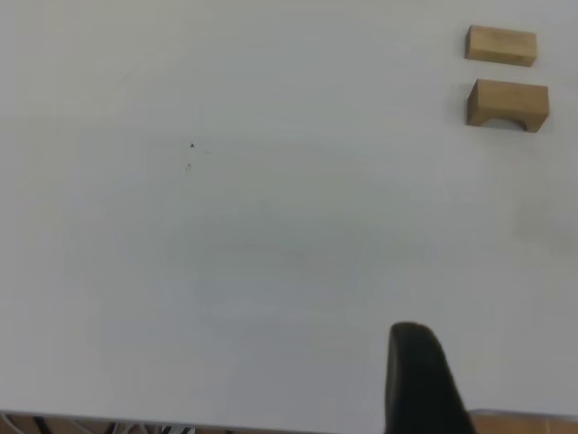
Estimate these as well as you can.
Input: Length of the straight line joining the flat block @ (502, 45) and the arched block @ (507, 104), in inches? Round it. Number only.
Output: 3
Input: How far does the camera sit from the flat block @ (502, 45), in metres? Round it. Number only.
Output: 0.58
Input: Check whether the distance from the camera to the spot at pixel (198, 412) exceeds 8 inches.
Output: Yes
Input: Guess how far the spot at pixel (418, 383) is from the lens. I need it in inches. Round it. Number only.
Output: 4
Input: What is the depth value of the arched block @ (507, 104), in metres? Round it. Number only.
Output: 0.53
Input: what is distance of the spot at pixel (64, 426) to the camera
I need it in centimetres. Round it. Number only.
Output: 117
